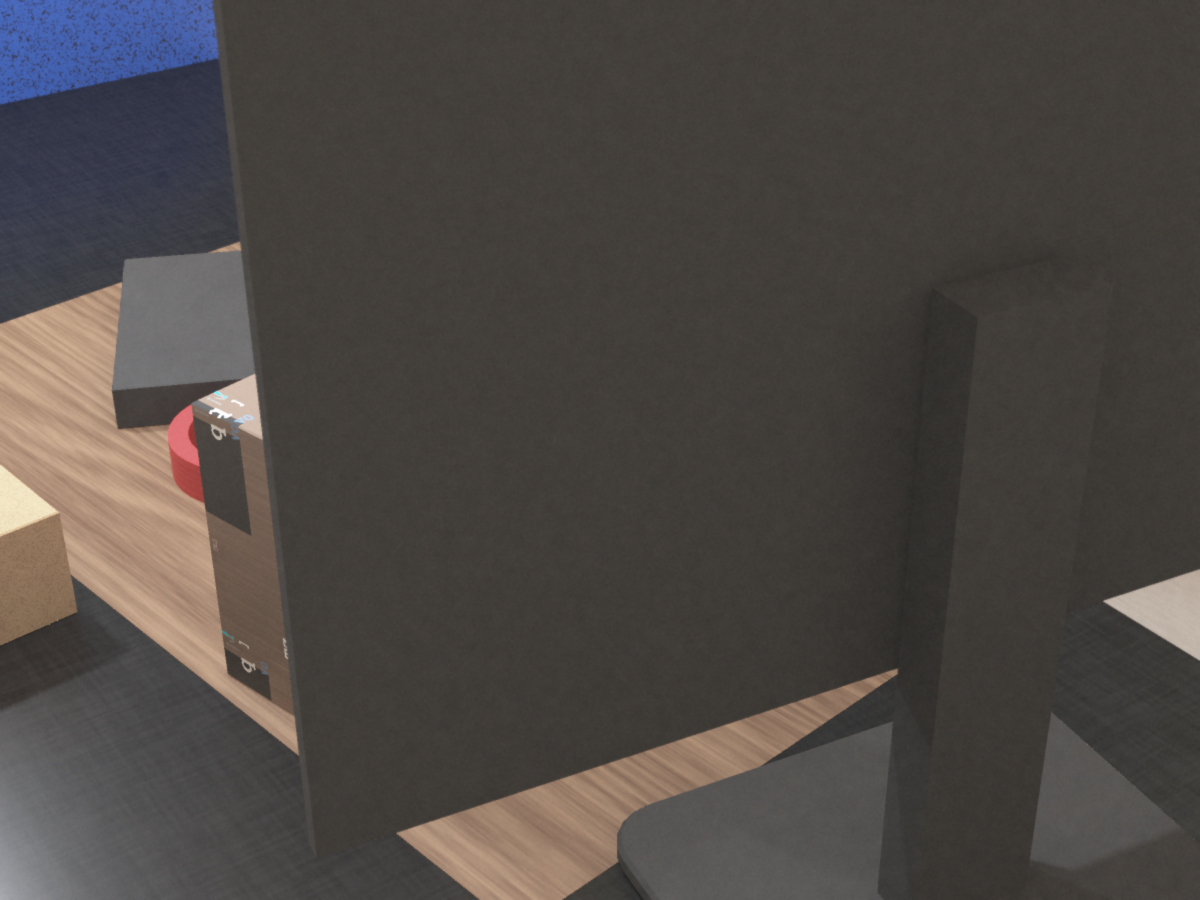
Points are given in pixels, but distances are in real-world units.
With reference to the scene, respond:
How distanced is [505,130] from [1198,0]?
0.249 meters

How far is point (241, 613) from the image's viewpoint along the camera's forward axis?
0.866m

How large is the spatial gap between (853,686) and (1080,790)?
0.124 m

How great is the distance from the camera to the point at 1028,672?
27.28 inches

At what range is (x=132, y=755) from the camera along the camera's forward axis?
848 mm

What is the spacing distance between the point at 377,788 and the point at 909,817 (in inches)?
8.68

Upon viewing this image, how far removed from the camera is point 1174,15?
0.612 meters

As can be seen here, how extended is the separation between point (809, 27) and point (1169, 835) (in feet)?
1.341

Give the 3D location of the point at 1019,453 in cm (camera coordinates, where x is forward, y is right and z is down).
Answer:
(63.6, 14.3, 0.1)

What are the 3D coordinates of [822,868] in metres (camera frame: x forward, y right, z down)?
(0.767, 0.091, 0.172)

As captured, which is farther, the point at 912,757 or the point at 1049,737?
the point at 1049,737

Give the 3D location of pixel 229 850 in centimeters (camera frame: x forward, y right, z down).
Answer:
(79.3, -15.8, 17.0)

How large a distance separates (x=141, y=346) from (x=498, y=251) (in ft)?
2.132

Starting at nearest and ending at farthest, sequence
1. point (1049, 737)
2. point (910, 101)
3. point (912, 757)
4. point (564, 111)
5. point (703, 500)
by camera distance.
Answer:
point (564, 111) < point (910, 101) < point (703, 500) < point (912, 757) < point (1049, 737)

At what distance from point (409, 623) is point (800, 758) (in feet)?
0.967

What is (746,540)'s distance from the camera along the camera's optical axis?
0.634 meters

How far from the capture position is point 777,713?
2.854 feet

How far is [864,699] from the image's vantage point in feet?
2.884

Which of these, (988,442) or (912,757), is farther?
(912,757)

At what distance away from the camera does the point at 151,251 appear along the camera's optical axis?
1325 millimetres

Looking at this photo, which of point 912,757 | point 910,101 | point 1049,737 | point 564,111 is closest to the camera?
point 564,111

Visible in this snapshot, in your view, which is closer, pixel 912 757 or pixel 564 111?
pixel 564 111

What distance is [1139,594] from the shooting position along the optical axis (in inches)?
83.81
